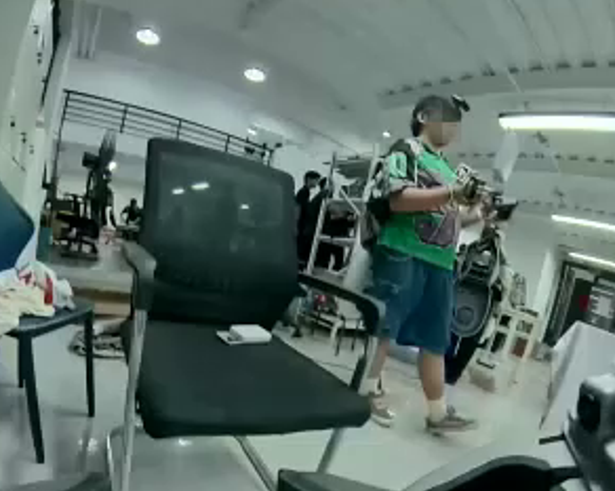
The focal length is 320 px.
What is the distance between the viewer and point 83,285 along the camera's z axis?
1.883m

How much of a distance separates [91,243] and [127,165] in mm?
3325

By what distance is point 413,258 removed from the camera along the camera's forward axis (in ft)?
5.175

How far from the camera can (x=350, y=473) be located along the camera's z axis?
1.000m

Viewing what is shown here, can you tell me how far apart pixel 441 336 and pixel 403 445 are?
0.576 m

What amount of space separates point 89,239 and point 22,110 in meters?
3.209

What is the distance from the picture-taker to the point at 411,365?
288.5 centimetres

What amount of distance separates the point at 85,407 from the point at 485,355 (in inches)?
124.89

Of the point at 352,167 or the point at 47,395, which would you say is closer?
the point at 47,395

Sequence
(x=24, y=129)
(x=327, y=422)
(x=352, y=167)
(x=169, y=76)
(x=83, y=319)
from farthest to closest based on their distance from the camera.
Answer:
(x=169, y=76) > (x=352, y=167) > (x=24, y=129) > (x=83, y=319) > (x=327, y=422)

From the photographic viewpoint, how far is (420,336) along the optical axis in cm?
166.1

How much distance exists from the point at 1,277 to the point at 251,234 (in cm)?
68.7

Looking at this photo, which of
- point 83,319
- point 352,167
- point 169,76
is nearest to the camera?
point 83,319

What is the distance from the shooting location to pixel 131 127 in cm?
613.2

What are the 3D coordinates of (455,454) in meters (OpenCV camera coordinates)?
(0.792, 0.944, 1.383)

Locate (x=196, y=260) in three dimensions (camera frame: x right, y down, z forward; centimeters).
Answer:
(-27.8, 3.2, 78.7)

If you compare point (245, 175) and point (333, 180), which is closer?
point (245, 175)

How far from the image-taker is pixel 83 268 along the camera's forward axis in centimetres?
218.0

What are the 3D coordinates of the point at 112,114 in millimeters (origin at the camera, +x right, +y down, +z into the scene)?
(-3916, -3050, 5948)

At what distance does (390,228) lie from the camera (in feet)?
5.181

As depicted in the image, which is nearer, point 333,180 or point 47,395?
point 47,395

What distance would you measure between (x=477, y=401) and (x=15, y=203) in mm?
3111

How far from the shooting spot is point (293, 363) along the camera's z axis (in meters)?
0.738
